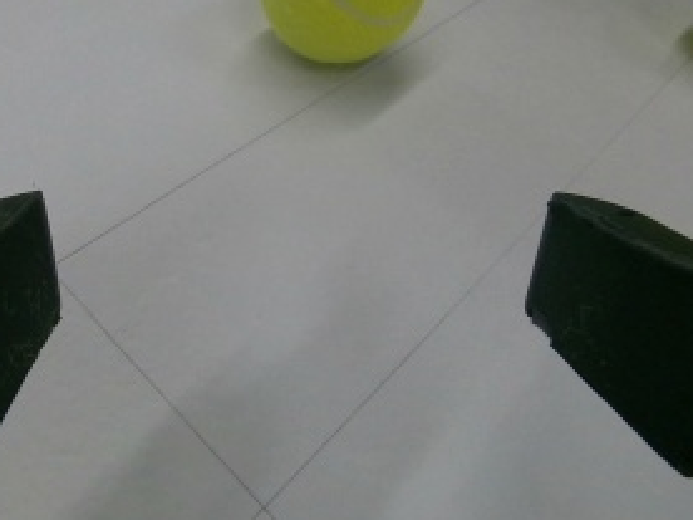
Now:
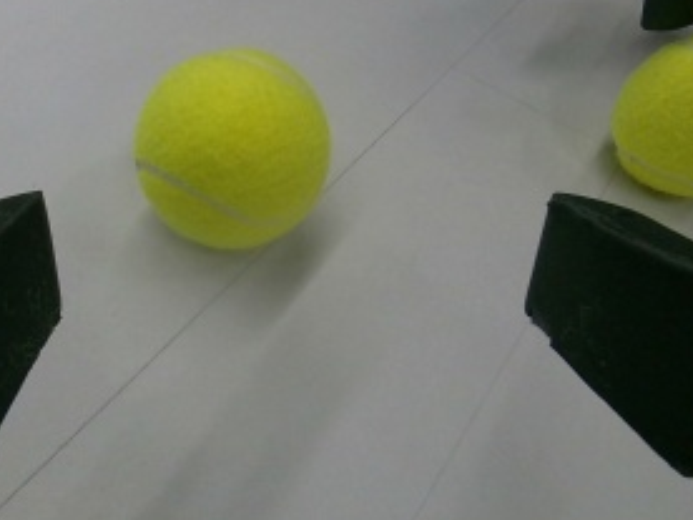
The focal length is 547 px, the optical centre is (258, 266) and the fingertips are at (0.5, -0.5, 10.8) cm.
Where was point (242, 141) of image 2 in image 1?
out of view
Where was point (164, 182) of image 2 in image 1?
out of view
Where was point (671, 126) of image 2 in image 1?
out of view
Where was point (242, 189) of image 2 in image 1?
out of view
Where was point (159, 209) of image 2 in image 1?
[276, 23]
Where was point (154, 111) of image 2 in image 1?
out of view
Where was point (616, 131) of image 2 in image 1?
out of view
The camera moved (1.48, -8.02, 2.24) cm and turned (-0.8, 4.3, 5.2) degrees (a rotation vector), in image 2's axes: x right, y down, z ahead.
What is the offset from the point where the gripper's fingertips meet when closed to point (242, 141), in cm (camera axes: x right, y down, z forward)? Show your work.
Same point in image 1: out of view, so can't triangulate
Depth by eye: about 15.8 cm
Right of the camera = (x - centre x) * depth / focal length = (242 - 258) * 15.8 / 547 = -0.5 cm
Down from the camera = (y - centre y) * depth / focal length = (141 - 266) * 15.8 / 547 = -3.6 cm
From the fingertips = (right, down, depth) - fingertips = (-0.5, -3.6, 15.8) - (0.5, -0.5, 10.8) = (-1.0, -3.1, 5.0) cm
Between the fingers? no
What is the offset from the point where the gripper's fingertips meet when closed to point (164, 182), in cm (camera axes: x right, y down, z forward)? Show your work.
Same point in image 1: out of view, so can't triangulate
Depth by eye: about 16.9 cm
Right of the camera = (x - centre x) * depth / focal length = (164 - 258) * 16.9 / 547 = -2.9 cm
Down from the camera = (y - centre y) * depth / focal length = (182 - 266) * 16.9 / 547 = -2.6 cm
From the fingertips = (right, down, depth) - fingertips = (-2.9, -2.6, 16.9) - (0.5, -0.5, 10.8) = (-3.4, -2.1, 6.1) cm
Between the fingers? no
